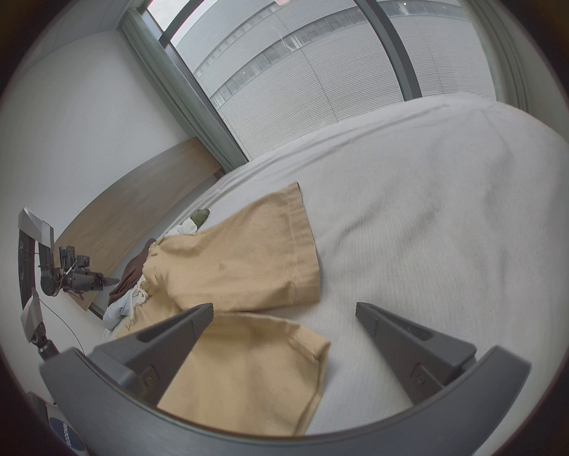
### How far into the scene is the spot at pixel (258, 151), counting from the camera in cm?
approximately 122.9 centimeters

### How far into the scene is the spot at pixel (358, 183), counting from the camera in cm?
approximately 19.5 centimeters

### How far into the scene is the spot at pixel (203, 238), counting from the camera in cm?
approximately 29.1 centimeters

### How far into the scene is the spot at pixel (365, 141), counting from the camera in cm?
approximately 30.1 centimeters

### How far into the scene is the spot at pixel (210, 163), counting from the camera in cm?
approximately 124.9 centimeters

